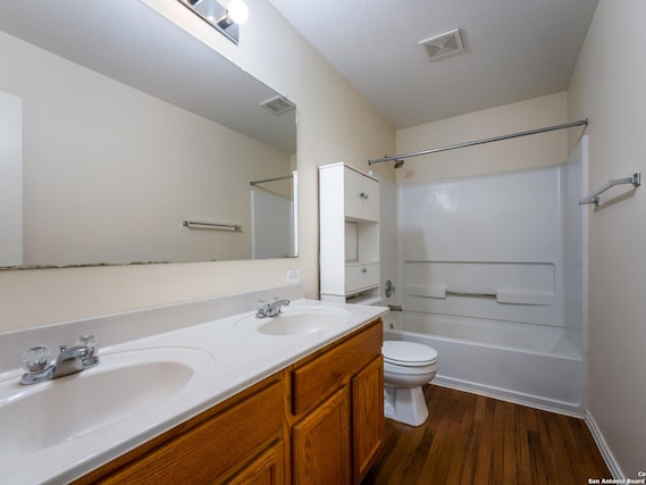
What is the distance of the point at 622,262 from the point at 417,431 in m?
1.34

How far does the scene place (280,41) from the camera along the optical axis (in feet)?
5.24

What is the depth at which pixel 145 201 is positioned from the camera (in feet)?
3.23

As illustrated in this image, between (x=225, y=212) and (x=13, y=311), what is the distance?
0.73 metres

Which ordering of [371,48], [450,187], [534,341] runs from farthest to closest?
[450,187] > [534,341] > [371,48]

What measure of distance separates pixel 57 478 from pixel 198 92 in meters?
1.24

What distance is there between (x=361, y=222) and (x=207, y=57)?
144 cm

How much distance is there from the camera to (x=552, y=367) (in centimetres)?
183

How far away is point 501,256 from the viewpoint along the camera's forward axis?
2.62 m

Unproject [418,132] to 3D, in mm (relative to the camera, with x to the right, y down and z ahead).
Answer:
(1030, -1190, 3032)

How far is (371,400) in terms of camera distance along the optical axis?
4.04 ft

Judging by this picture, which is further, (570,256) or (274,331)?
(570,256)

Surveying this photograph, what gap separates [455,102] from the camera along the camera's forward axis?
2.56m

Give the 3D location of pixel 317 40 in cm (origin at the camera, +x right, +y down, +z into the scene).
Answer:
(-4, -129, 179)

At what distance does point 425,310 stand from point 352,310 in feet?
6.24

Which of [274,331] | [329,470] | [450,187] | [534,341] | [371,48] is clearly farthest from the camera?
[450,187]

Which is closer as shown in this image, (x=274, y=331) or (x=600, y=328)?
(x=274, y=331)

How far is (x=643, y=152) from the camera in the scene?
108 centimetres

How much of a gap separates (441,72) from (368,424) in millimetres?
2365

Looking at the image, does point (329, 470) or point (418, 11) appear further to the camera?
point (418, 11)

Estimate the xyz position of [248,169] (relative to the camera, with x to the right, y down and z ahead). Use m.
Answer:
(-0.37, -0.36, 1.39)

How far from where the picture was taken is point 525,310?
8.26 ft

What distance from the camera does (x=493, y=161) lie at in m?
2.70
